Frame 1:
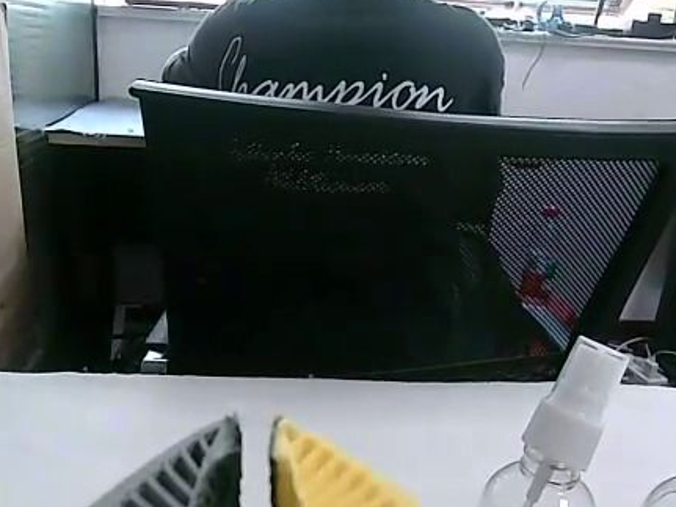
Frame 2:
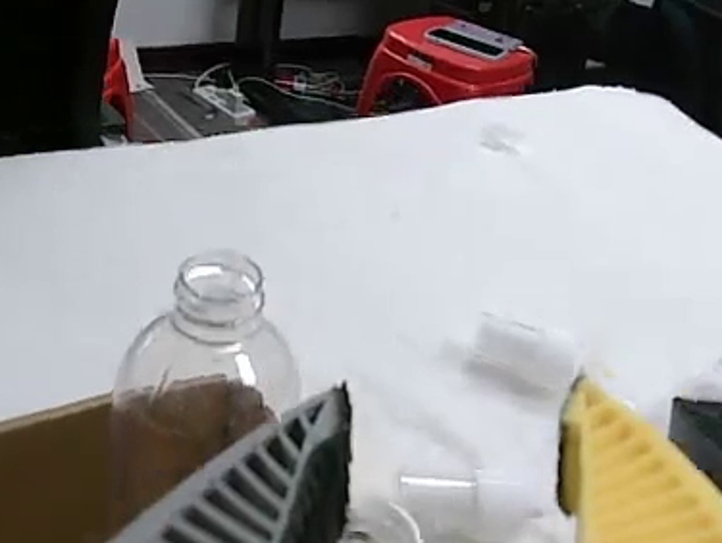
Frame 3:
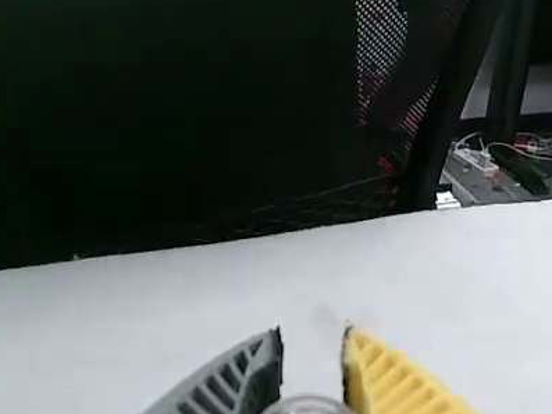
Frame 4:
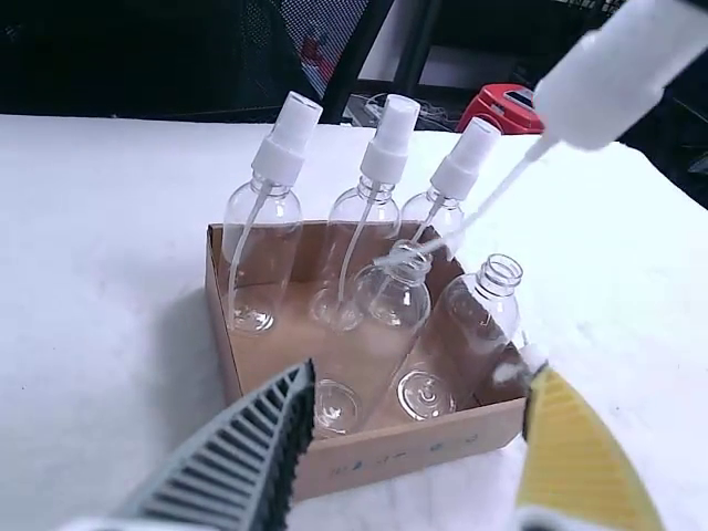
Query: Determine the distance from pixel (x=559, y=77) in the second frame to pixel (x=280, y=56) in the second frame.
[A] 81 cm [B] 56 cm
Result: [A]
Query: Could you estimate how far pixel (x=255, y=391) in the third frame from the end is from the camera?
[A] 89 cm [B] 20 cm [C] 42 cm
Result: [B]
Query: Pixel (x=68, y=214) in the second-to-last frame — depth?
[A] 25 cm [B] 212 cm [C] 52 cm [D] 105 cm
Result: [C]
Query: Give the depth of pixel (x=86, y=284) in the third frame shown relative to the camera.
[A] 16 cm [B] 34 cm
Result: [B]
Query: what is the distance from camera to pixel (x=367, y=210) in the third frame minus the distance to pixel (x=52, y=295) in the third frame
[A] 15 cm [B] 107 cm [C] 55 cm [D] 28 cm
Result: [D]
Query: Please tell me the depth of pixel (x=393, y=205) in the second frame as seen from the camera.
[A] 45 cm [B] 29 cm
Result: [A]
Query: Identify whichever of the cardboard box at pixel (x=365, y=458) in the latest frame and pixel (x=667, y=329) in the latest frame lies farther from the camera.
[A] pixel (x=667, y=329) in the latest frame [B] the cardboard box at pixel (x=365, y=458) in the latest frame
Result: [A]
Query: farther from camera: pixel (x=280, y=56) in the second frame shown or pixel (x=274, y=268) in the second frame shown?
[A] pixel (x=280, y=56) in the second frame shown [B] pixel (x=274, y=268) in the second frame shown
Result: [A]
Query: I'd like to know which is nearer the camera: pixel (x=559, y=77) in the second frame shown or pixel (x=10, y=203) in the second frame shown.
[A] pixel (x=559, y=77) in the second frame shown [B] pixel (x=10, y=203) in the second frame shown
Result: [B]
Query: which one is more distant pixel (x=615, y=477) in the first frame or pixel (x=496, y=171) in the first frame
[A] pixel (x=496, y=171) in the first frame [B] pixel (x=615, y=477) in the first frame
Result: [A]
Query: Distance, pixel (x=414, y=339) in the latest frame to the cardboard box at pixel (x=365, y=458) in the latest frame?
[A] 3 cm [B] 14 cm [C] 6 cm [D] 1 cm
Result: [C]
